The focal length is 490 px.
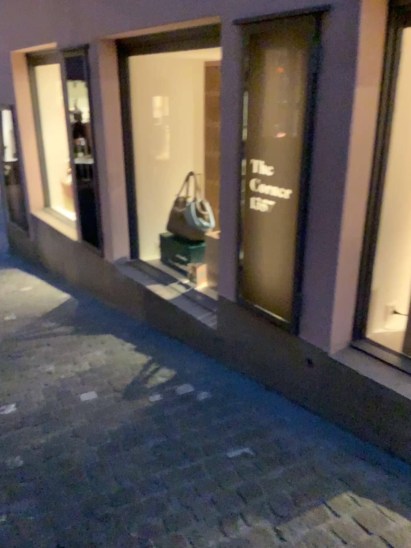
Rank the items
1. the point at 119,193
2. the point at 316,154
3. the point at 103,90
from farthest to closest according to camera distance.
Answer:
the point at 119,193 → the point at 103,90 → the point at 316,154

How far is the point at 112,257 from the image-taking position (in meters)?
4.06

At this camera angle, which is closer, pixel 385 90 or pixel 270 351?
pixel 385 90

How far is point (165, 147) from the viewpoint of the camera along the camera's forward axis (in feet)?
13.6

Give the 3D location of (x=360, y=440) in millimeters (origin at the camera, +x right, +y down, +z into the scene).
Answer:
(676, 729, 2167)

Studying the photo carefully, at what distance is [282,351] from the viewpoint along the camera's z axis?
2.51m

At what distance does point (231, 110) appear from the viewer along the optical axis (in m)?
2.40

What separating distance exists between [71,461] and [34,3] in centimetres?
368

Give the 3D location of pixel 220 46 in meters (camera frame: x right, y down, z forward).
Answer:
(0.07, -1.11, 2.38)

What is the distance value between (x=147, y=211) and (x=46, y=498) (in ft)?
8.74

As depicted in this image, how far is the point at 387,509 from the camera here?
5.75 ft

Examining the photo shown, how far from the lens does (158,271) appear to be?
12.5 ft

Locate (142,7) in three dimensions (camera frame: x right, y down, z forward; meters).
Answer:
(-0.37, -1.58, 2.86)

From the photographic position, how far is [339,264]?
2155mm

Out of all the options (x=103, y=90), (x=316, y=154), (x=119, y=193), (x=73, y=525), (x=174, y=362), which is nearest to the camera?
(x=73, y=525)

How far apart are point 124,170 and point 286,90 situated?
2.16 metres

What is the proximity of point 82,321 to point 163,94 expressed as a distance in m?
1.96

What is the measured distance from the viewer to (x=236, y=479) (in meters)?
1.96

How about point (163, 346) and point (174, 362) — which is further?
point (163, 346)

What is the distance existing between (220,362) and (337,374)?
92 cm

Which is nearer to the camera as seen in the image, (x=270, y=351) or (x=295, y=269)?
(x=295, y=269)

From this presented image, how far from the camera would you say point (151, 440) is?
225 cm

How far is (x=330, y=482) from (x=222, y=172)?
154 centimetres
